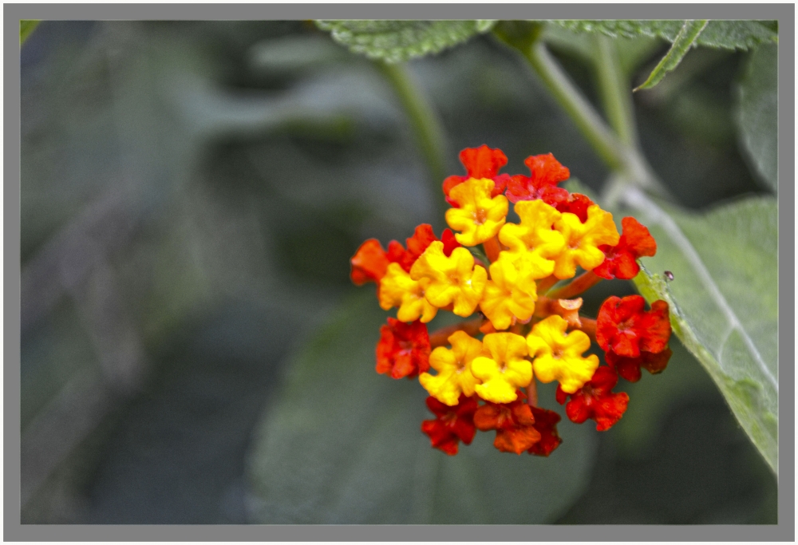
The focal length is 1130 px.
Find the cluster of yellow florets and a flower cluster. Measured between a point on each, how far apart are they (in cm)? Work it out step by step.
Cluster of yellow florets: at (502, 293), depth ≈ 10.5 cm
Flower cluster: at (514, 306), depth ≈ 10.4 cm
Difference in the image plane ≈ 0.2 cm
Depth difference = 10.5 - 10.4 = 0.1 cm
Distance = sqrt(difference in the image plane^2 + depth difference^2) = sqrt(0.2^2 + 0.1^2) = 0.2 cm
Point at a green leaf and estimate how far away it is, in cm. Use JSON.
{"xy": [387, 447], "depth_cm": 15.9}
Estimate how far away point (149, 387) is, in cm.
20.2
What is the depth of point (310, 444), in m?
0.159
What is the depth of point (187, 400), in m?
0.202
